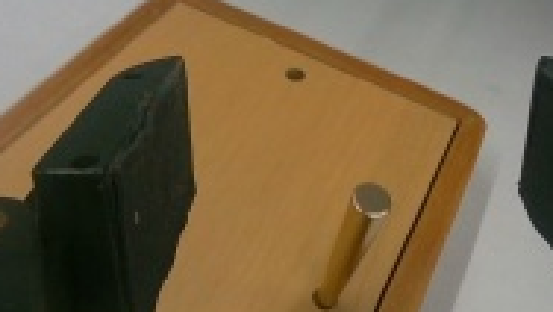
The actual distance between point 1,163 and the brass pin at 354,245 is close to 0.095 metres.
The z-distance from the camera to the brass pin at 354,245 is 0.129 metres.
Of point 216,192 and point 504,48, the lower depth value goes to point 216,192.
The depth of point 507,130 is 0.230 metres.
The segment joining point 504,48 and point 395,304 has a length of 0.154 metres.
